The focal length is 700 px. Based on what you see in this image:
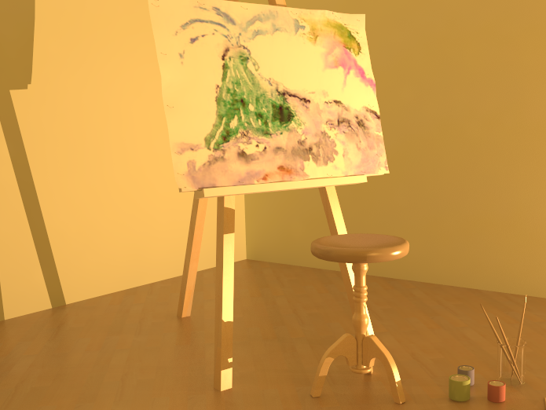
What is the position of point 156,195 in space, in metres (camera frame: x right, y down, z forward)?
(-0.72, -0.06, 4.37)

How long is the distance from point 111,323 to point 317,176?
4.50ft

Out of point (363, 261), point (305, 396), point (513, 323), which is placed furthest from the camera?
point (513, 323)

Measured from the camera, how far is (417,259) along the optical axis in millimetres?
4174

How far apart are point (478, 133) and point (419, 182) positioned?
0.46 meters

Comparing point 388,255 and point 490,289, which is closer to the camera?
point 388,255

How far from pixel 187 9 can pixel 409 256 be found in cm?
223

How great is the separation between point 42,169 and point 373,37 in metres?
2.06

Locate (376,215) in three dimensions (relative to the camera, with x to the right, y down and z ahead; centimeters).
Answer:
(65, 7, 432)

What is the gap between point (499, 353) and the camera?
2.50m

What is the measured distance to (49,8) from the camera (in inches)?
147

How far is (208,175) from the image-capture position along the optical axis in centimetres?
255

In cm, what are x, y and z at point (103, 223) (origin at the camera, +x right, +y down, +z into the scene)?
(-98, 11, 407)

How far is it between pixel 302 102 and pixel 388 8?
5.20 ft

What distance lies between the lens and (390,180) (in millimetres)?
4233

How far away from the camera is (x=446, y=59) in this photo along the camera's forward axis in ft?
12.9

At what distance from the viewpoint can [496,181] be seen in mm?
3813

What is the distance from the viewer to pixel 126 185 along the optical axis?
4.18 metres

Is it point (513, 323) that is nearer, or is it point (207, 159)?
point (207, 159)

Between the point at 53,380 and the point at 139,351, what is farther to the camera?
the point at 139,351

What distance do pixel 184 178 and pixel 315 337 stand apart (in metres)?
1.09

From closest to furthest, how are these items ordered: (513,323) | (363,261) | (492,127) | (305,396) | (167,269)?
(363,261)
(305,396)
(513,323)
(492,127)
(167,269)

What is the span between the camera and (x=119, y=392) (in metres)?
2.57
